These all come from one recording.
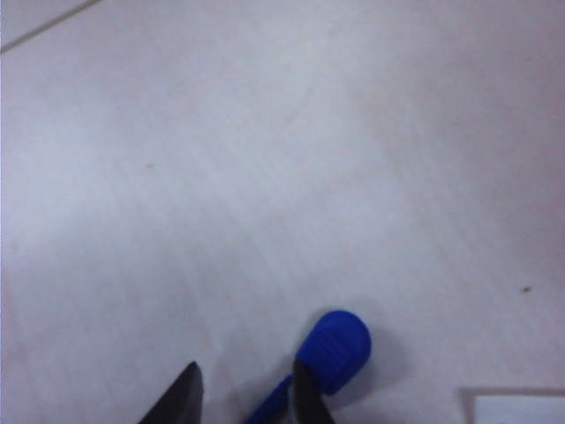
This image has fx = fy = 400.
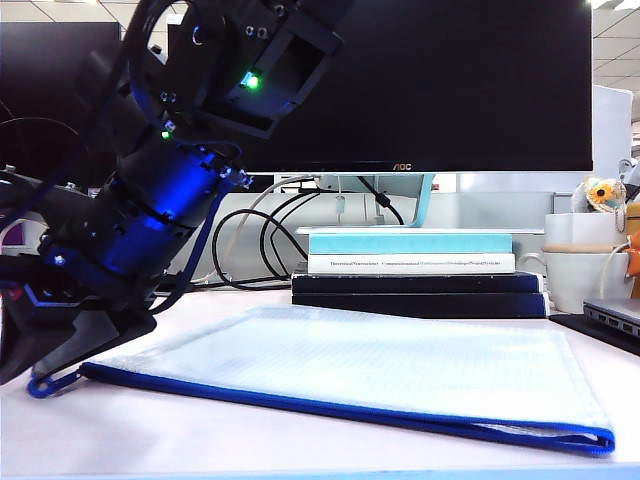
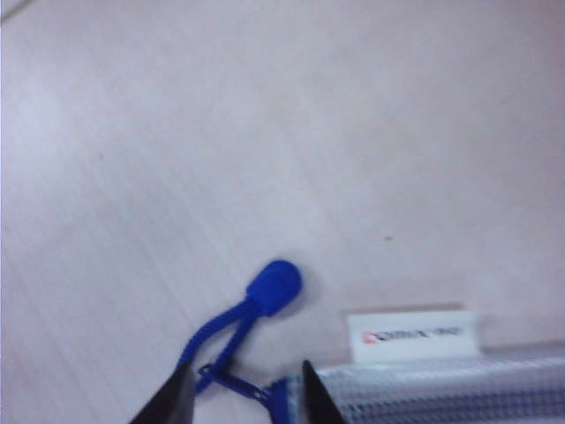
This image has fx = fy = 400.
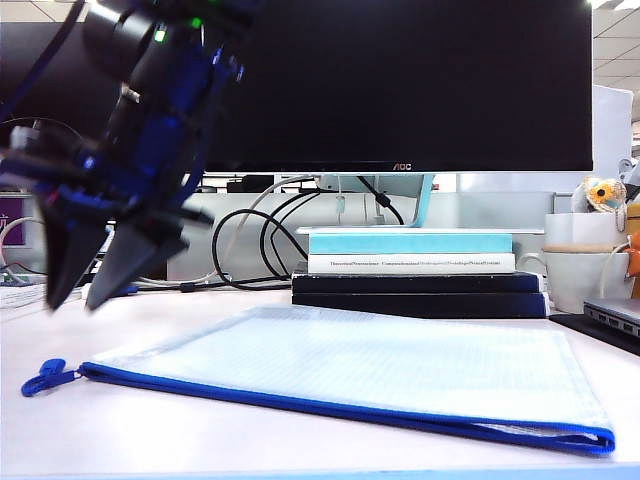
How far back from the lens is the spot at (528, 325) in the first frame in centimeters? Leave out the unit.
9.6

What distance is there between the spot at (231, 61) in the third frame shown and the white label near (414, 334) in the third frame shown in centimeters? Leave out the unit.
11.7

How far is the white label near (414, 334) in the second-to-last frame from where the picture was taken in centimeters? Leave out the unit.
13.3

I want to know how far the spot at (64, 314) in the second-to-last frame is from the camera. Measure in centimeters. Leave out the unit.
15.7

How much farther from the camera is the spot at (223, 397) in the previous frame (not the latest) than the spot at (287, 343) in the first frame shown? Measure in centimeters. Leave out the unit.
4.0

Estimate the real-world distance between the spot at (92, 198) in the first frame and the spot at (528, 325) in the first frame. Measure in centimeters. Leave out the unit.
12.6

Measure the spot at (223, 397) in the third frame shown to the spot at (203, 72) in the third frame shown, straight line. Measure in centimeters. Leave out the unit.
11.9

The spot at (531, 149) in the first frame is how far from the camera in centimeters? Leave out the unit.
10.8

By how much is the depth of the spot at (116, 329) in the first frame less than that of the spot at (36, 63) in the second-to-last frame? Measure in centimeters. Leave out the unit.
5.3

